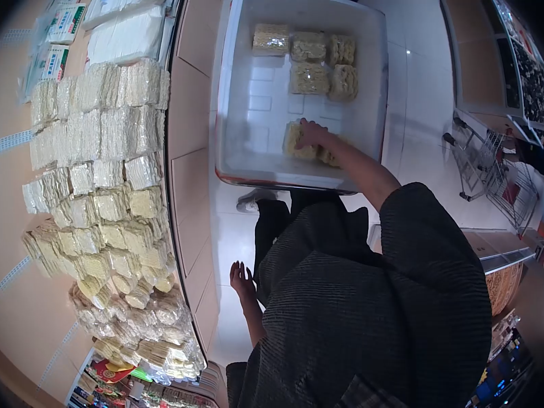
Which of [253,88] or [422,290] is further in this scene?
[253,88]

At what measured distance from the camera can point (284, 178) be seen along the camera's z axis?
537 millimetres

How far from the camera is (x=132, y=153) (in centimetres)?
55.7

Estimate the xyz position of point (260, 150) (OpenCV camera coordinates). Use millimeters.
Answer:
(-44, -206, 792)

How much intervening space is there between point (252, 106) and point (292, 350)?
0.757 metres

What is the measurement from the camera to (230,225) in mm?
1622

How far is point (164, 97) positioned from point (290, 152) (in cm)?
54.2

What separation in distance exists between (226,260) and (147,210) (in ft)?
3.792

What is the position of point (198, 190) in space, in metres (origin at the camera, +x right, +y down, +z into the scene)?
(-0.447, -0.083, 1.222)

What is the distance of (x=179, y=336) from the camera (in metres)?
0.921

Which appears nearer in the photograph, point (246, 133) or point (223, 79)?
point (223, 79)

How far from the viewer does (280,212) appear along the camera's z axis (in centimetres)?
127.4

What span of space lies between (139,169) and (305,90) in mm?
647

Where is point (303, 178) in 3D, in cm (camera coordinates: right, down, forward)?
(8.2, -6.5, 53.1)

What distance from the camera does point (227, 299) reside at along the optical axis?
2002 mm

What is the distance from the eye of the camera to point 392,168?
1.500 m

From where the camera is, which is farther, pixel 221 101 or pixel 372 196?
pixel 221 101

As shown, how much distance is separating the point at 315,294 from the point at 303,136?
0.524 meters

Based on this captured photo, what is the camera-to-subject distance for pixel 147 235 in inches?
27.43

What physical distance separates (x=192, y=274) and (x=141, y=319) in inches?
18.14

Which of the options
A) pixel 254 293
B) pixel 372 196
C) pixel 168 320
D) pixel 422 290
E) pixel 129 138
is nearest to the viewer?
pixel 422 290

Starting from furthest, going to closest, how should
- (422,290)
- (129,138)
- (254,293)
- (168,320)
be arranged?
(168,320), (254,293), (129,138), (422,290)

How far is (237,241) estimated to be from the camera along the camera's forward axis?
166.0 cm
